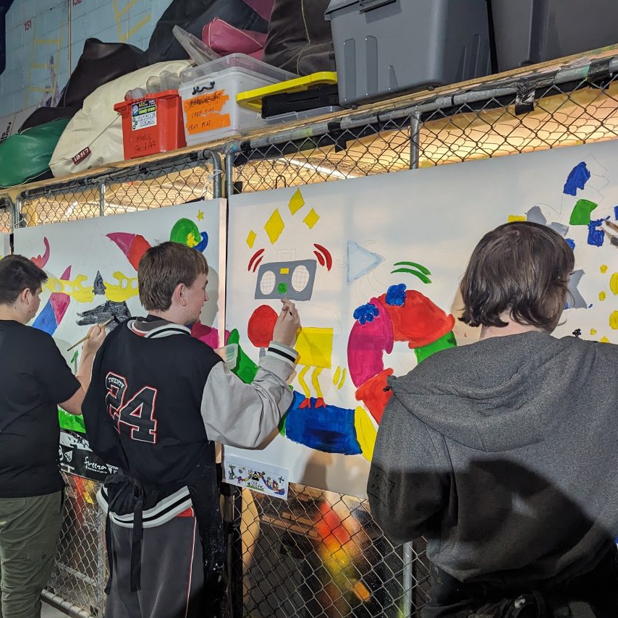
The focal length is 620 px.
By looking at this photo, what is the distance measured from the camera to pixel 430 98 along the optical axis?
5.96 feet

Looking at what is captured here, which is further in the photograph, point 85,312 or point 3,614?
point 85,312

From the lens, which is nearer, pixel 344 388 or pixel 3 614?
pixel 344 388

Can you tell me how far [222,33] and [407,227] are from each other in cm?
133

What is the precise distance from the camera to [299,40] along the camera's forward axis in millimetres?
2386

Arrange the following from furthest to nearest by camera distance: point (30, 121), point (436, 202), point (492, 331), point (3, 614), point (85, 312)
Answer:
point (30, 121), point (85, 312), point (3, 614), point (436, 202), point (492, 331)

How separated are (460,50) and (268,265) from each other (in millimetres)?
911

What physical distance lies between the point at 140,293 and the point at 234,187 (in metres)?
0.65

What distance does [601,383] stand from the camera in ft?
3.70

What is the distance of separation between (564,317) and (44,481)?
6.61 feet

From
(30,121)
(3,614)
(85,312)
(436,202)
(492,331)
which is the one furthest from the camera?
(30,121)

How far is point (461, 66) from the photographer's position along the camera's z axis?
72.5 inches

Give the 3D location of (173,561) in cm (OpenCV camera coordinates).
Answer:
(-42, 79, 191)

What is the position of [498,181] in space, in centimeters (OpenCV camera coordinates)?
(51, -34, 167)

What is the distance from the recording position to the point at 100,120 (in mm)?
2947

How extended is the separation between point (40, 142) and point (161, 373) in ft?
6.52

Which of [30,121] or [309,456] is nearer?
[309,456]

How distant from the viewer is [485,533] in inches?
46.9

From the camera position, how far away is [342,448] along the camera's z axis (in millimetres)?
1963

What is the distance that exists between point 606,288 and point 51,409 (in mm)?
2081

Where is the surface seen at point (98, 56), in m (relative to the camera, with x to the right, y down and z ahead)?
(-1.15, -1.38, 3.44)

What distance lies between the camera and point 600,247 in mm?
1526

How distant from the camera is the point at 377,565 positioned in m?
2.71
